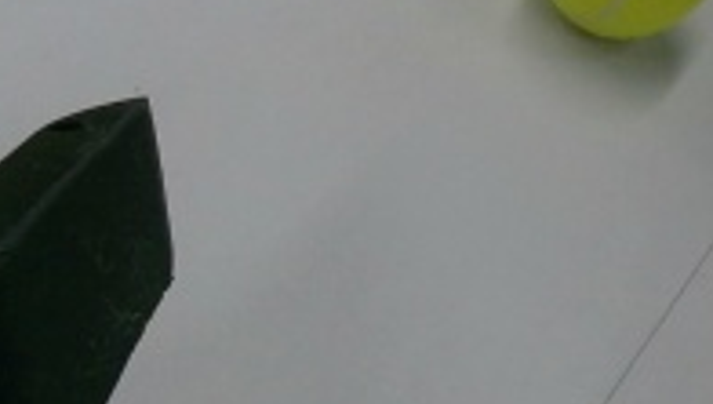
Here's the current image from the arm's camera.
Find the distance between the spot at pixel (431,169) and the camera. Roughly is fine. Estimated at 0.25 m.
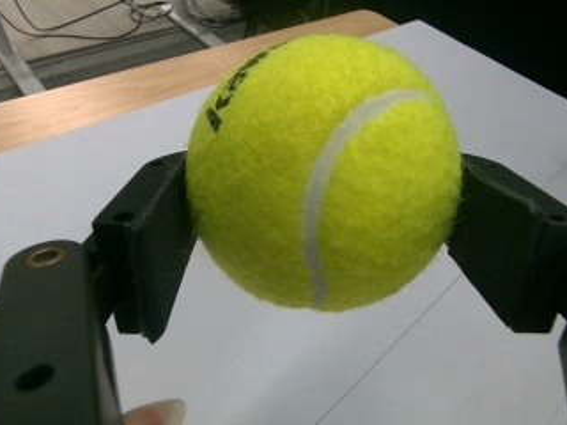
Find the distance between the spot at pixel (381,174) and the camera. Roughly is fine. Estimated at 0.08 m.
